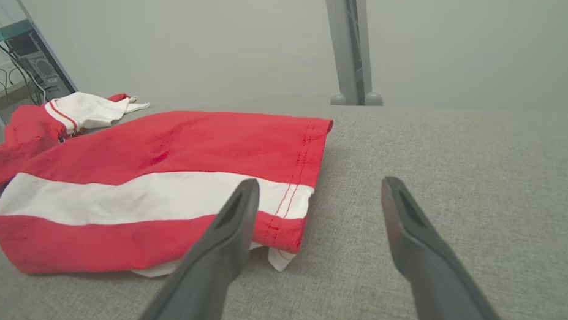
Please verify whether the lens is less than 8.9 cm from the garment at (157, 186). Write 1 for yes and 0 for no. 0
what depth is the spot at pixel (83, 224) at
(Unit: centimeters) 22.2 cm.
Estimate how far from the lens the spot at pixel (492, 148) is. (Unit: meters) 0.231 m.
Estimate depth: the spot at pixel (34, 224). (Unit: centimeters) 23.3 cm.
